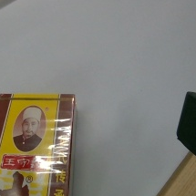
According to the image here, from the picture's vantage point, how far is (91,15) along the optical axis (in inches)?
8.98

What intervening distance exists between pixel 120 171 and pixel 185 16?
0.592ft

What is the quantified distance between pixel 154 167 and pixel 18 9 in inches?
9.02

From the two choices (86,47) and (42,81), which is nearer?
(42,81)

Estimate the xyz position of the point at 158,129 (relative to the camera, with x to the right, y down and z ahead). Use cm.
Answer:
(4.4, 2.4, 15.6)

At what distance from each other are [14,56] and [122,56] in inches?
4.28

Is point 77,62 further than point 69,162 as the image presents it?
Yes

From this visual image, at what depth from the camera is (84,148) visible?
0.145 m

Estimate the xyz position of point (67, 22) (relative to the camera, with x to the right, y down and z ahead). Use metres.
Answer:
(-0.034, -0.085, 0.222)

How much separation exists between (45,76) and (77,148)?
0.076 m

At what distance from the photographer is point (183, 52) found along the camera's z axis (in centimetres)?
20.0

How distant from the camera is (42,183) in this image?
0.108 m

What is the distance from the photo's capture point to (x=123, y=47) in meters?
0.202

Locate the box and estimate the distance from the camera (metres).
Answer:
[24,160], 0.114 metres

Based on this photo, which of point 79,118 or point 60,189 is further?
point 79,118

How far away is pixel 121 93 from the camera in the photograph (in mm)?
172

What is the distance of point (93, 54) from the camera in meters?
0.197

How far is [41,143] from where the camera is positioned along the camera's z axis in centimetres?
12.1
